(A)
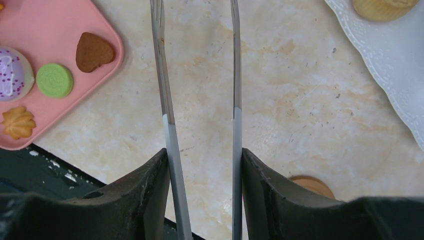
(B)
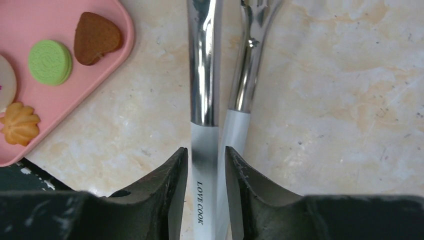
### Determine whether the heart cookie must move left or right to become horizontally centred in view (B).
right

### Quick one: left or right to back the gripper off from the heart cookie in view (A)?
right

